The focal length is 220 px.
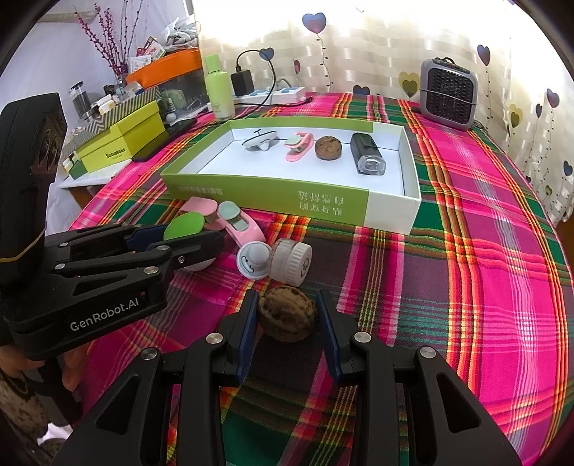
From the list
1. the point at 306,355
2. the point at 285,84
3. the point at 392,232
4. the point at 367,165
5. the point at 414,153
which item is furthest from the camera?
the point at 285,84

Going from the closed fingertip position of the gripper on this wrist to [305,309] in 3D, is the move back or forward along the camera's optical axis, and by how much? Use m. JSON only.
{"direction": "back", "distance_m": 0.025}

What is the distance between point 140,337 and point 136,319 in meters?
0.079

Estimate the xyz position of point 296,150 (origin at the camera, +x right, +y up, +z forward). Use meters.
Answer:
(0.013, 0.104, 0.238)

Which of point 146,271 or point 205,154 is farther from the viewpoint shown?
point 205,154

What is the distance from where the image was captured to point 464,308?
0.104 metres

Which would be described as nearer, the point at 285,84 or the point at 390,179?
the point at 390,179

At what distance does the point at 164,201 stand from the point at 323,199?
7.32 inches

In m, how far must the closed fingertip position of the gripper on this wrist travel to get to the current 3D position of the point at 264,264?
0.027

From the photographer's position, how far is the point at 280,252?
12.7 centimetres

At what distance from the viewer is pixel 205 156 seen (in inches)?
10.08

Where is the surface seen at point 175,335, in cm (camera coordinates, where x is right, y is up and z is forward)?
(-7.3, -6.3, 12.5)

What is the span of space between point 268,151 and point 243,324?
0.230 m

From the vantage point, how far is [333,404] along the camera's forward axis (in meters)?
0.089

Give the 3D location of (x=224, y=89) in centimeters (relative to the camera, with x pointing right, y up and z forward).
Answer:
(-12.2, 30.4, 35.6)

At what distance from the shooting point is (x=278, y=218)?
18.2 cm

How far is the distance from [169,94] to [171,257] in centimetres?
65.4

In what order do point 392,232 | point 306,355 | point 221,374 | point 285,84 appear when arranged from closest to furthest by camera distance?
point 221,374 → point 306,355 → point 392,232 → point 285,84

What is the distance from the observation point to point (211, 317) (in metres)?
0.131

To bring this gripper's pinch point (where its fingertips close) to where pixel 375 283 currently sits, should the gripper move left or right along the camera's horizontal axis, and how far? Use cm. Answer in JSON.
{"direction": "right", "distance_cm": 5.6}

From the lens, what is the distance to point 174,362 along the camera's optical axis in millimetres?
63

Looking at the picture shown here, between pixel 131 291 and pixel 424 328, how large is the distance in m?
0.151

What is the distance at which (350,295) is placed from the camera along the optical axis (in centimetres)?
13.0

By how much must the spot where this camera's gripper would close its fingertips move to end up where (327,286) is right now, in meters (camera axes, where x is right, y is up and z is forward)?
(0.025, 0.007, 0.007)

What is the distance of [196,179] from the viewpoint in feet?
0.606

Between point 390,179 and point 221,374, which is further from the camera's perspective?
point 390,179

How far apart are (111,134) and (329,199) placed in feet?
1.664
